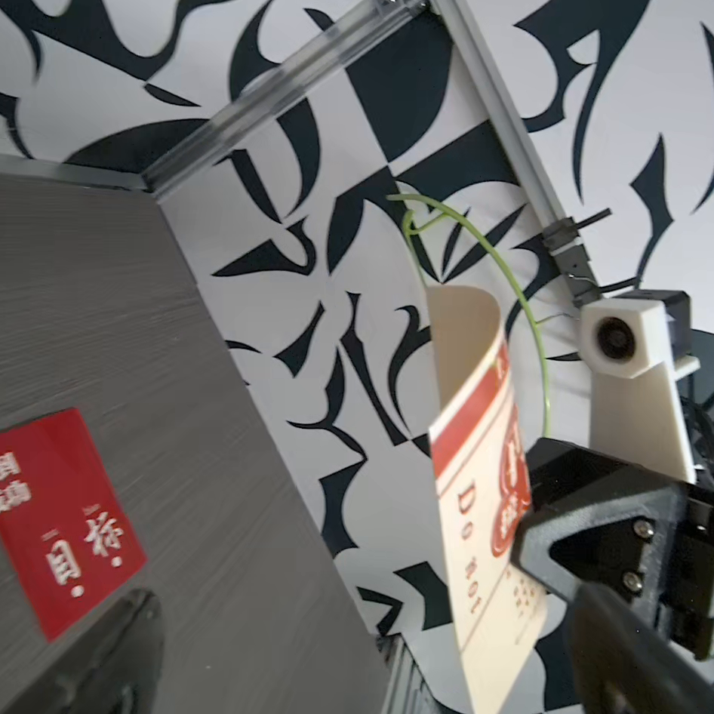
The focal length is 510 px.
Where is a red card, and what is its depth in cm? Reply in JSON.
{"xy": [50, 501], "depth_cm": 39.5}
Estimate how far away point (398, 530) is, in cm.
77.3
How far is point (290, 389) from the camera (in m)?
0.78
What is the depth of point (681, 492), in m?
0.21
